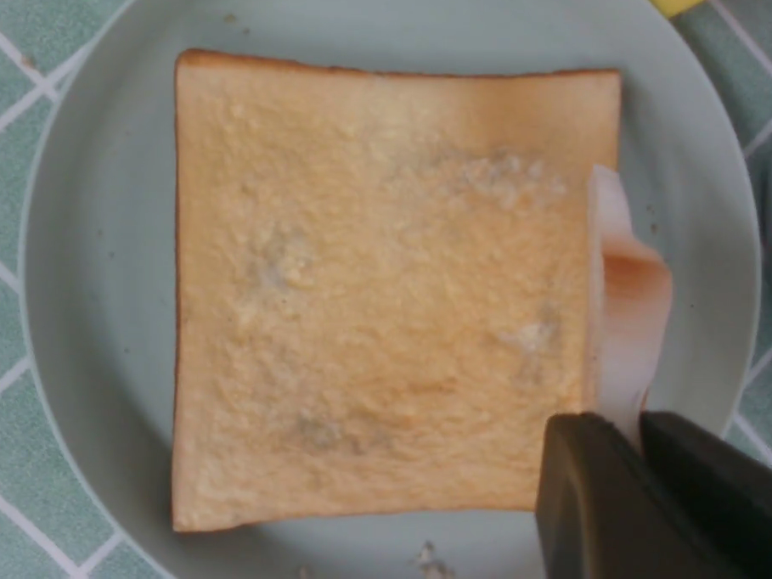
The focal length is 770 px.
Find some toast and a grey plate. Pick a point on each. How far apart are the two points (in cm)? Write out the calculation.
Toast: pixel (389, 261), depth ~ 18.1 cm
Grey plate: pixel (426, 19), depth ~ 20.8 cm
Difference across the image ~ 6.7 cm
Depth difference = 20.8 - 18.1 = 2.7 cm
Distance = sqrt(difference across the image**2 + depth difference**2) = sqrt(6.7**2 + 2.7**2) = 7.2 cm
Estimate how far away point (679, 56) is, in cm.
20.5
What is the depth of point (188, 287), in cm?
18.1
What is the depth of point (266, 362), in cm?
18.1
